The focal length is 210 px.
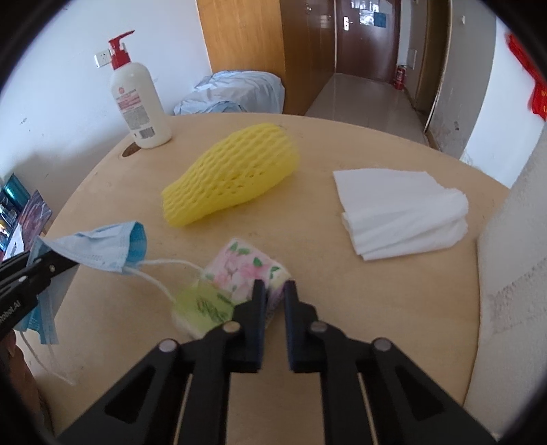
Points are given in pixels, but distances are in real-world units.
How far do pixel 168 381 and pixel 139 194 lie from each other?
216 mm

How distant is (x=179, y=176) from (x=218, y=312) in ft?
0.524

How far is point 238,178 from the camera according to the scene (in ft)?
0.482

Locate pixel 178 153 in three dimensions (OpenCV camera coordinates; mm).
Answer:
(-124, -103, 238)

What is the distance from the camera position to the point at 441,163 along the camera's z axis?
18.9 centimetres

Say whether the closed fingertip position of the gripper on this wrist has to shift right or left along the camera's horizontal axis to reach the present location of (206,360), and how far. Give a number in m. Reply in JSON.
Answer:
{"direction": "left", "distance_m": 0.024}

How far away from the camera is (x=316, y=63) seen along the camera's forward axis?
1580 mm

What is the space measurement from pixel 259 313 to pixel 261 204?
0.336 ft

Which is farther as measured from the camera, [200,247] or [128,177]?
[128,177]

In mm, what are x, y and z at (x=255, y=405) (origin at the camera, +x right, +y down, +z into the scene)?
(-11, 100, 91)

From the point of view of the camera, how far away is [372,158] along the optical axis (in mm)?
195

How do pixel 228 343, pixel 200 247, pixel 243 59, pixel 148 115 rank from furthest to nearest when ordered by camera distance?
pixel 243 59 > pixel 148 115 > pixel 200 247 > pixel 228 343

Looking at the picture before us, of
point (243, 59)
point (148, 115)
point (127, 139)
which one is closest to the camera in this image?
point (148, 115)

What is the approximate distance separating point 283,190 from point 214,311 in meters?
0.113

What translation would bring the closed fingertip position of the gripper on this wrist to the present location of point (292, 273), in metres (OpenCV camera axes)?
(0.011, -0.010, 0.007)

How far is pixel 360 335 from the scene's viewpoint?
109 millimetres

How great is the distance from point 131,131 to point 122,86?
0.082 m

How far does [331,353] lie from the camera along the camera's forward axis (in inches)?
2.48

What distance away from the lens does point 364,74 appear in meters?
2.456

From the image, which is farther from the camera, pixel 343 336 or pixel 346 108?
pixel 346 108

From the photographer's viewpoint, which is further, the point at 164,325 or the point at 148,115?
the point at 148,115

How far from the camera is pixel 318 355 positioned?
6.7 centimetres

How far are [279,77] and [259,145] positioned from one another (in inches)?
52.98

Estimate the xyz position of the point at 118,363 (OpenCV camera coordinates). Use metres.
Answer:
(-0.119, 0.100, 0.103)

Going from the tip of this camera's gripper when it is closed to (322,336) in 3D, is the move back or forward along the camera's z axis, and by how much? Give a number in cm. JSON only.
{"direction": "back", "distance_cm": 5.7}

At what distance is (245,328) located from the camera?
8.1 centimetres

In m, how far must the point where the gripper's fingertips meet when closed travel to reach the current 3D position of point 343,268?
0.047
